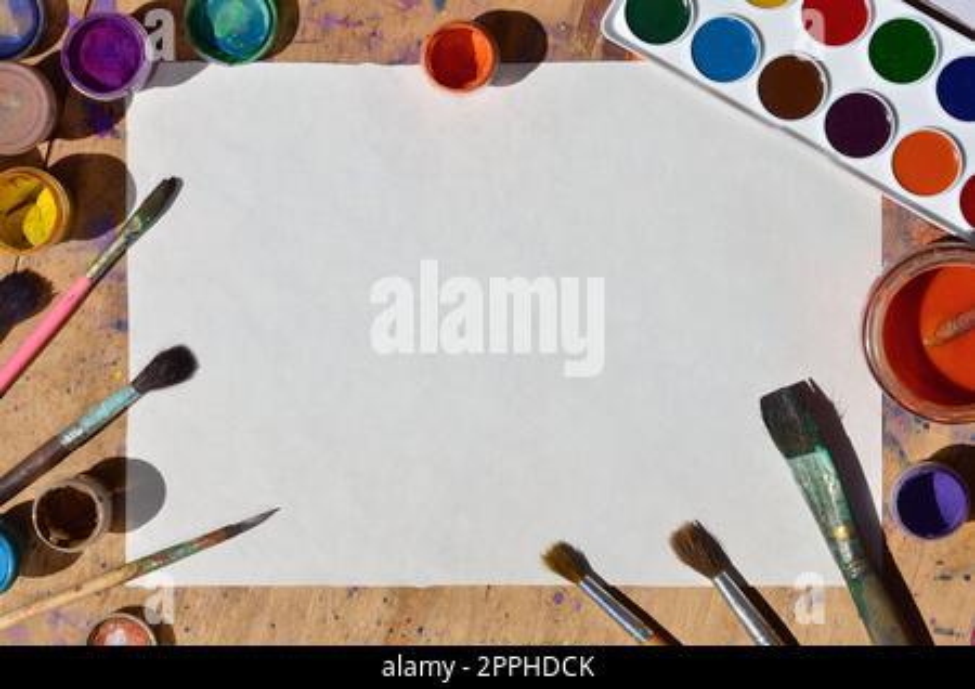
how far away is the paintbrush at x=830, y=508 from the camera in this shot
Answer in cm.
75.3

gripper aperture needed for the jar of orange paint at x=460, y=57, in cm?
3.0

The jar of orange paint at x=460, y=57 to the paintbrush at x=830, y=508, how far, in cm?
23.5

